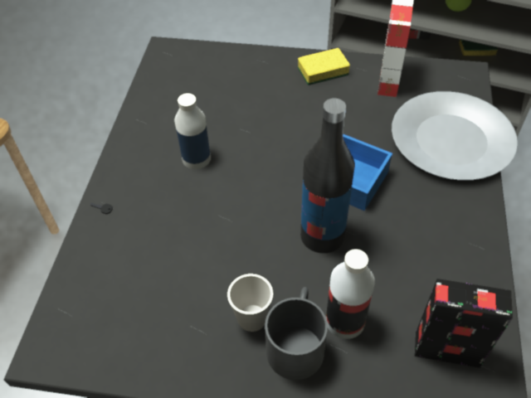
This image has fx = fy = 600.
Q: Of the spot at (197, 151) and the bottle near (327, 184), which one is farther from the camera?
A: the spot at (197, 151)
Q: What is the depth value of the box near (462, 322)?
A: 79.0 cm
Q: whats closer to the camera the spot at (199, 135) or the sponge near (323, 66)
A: the spot at (199, 135)
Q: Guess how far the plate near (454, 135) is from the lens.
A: 116.8 cm
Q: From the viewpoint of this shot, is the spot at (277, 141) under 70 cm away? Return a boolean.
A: false
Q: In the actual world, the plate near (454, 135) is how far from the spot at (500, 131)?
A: 8.8 cm
